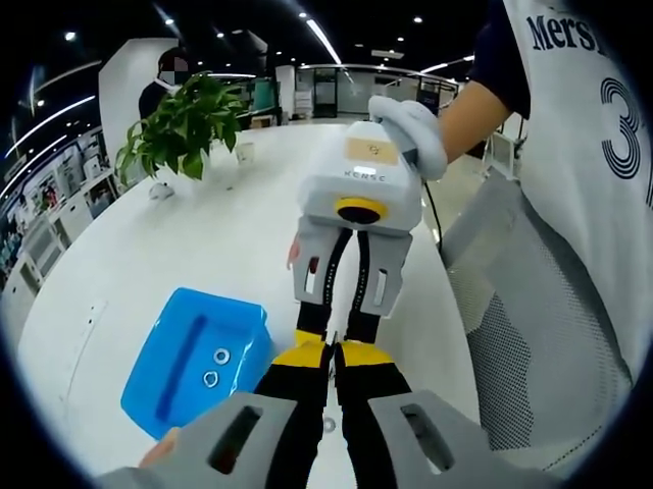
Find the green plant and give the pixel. column 185, row 122
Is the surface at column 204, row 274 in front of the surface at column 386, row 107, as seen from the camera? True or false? False
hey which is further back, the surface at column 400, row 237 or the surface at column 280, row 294 The surface at column 280, row 294
